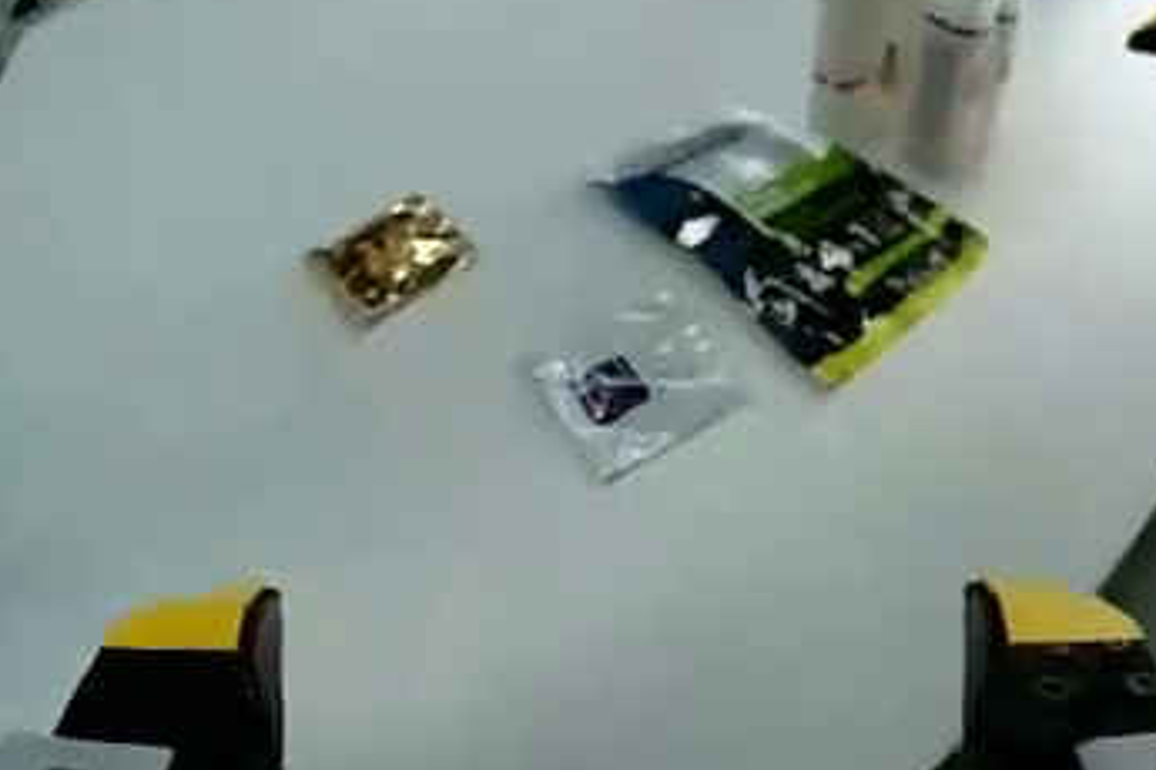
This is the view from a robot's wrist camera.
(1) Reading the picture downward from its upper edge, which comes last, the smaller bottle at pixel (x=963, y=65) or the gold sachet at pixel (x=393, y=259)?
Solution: the gold sachet
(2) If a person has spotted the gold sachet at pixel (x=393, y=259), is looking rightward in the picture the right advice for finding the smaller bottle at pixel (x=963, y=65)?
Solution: yes
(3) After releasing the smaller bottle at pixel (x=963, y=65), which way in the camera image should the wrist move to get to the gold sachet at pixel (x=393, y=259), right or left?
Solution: left
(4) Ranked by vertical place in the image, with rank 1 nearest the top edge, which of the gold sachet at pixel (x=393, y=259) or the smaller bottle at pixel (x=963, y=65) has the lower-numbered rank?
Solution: the smaller bottle
